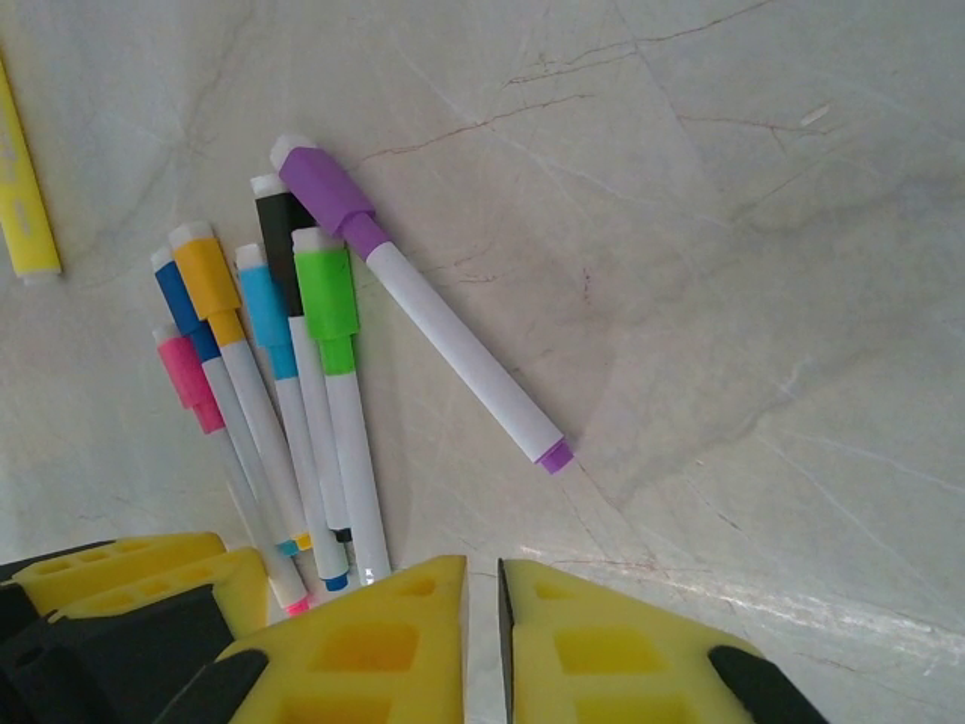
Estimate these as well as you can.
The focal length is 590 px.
Query: If something moved straight from the lens to each object at the same pace, which trip, to the yellow pen at (24, 222) or the green pen at (323, 267), would be slower?
Result: The yellow pen.
Query: If a scanner moves across this frame right to left, which of the purple-capped pen at (309, 172) or the yellow pen at (24, 222) gets scanned earlier?
Result: The purple-capped pen.
Query: Which direction word would guide someone correctly about where the green pen at (323, 267) is relative to the pink cap at (178, 358), right or left?
Result: Right.
Query: At a constant speed, which of the green pen at (323, 267) or the yellow pen at (24, 222) would the camera reach later if heading straight for it?
Result: The yellow pen.
Query: To make space for a caption beside the yellow pen at (24, 222), away from the pink cap at (178, 358), should the image be padded on the right or left edge?
Result: Left.
Query: To place a caption next to the purple-capped pen at (309, 172) outside the gap between the purple-capped pen at (309, 172) and the gripper, should it sit to the right or left of the purple-capped pen at (309, 172)?
Result: Left.
